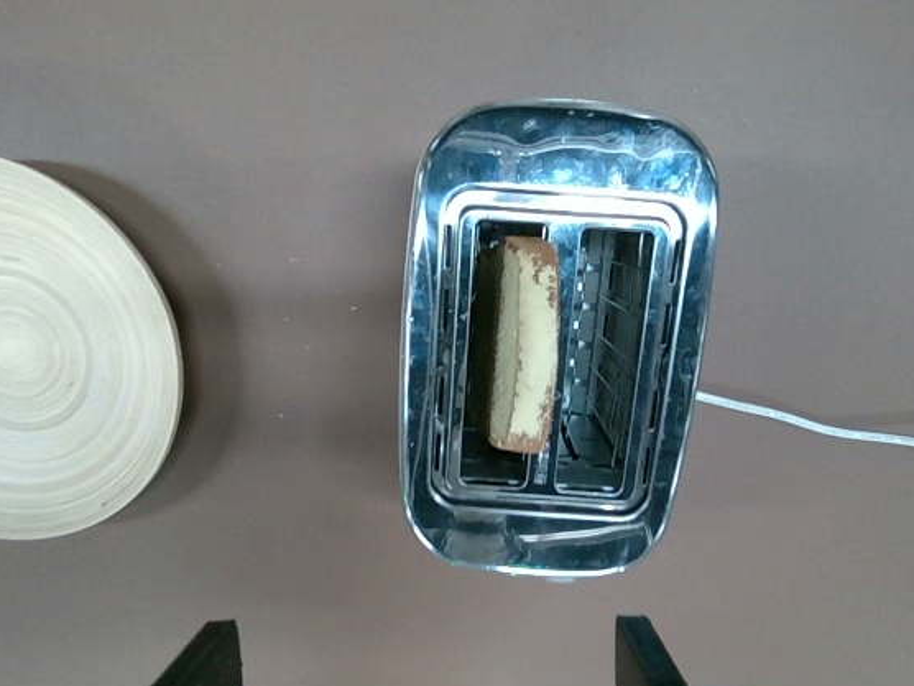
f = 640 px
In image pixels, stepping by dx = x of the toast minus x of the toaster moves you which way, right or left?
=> left
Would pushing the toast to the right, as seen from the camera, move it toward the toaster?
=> yes
